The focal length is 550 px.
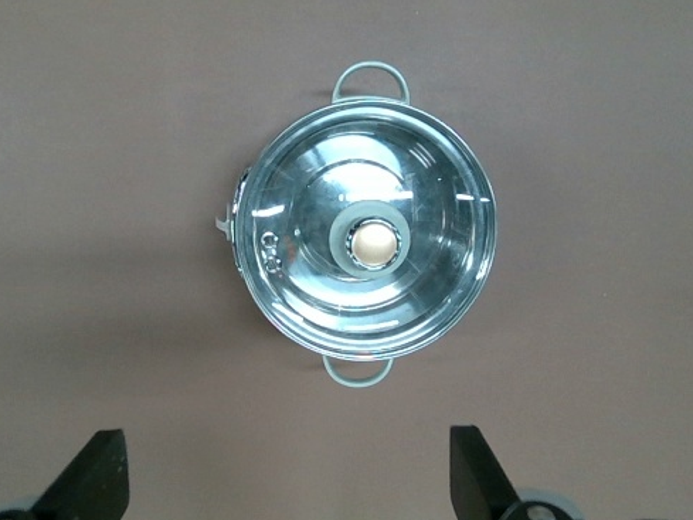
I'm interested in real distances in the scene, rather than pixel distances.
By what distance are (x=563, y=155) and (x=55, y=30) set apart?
0.58 metres

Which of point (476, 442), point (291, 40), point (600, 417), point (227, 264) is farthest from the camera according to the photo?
point (600, 417)

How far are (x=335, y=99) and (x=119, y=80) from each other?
24.9cm

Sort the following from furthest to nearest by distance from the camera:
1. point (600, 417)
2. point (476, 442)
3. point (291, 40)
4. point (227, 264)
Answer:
point (600, 417) → point (227, 264) → point (291, 40) → point (476, 442)

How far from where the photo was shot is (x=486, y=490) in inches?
4.65

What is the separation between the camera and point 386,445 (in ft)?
2.27

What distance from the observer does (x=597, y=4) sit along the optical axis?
61.3cm

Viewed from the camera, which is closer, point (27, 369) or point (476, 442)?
point (476, 442)

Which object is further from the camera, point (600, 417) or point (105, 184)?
point (600, 417)

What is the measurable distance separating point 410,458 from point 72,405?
415mm

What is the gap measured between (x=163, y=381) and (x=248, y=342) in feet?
0.37

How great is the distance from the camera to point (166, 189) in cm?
61.0

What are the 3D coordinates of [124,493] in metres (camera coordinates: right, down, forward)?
(-0.061, 0.064, 0.149)

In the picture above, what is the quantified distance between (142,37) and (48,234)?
0.805 feet

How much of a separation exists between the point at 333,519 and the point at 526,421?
0.27 metres

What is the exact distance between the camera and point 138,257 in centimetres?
62.2

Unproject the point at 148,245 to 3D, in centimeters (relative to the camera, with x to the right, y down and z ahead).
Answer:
(-22.8, -1.6, 62.0)

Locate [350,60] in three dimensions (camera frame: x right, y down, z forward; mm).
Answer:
(4, -223, 601)

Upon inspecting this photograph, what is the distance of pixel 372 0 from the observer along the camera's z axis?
1.940ft

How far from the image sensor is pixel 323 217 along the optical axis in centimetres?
58.7

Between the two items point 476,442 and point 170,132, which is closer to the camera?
point 476,442

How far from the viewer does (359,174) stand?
1.926ft

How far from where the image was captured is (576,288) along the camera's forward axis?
67.4cm
